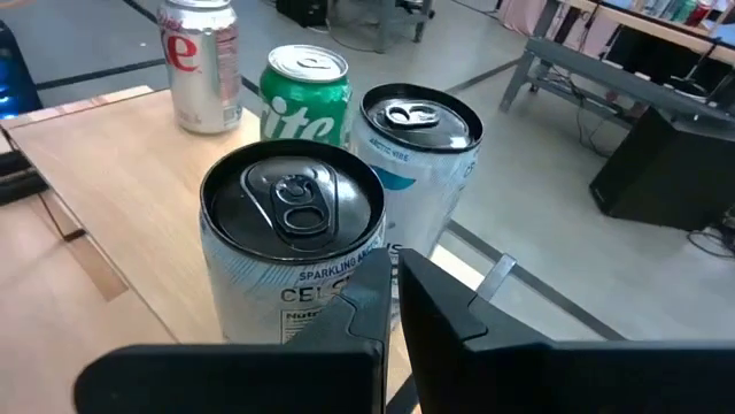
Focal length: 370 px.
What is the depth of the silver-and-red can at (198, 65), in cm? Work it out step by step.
Real span ≈ 5.8 cm
Edge pixels: (167, 67), (236, 64)
Span in the image = √((236 − 167)² + (67 − 64)²) = 69 px
Distance from the camera = focal length × real span ÷ span in the image = 370 × 5.8 ÷ 69 = 31.1 cm
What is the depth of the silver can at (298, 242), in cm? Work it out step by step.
Real span ≈ 5.8 cm
Edge pixels: (202, 242), (381, 242)
Span in the image = 381 − 202 = 179 px
Distance from the camera = focal length × real span ÷ span in the image = 370 × 5.8 ÷ 179 = 12.0 cm
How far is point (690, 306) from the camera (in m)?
1.623
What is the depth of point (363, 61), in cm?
289.7
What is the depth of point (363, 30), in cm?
332.2
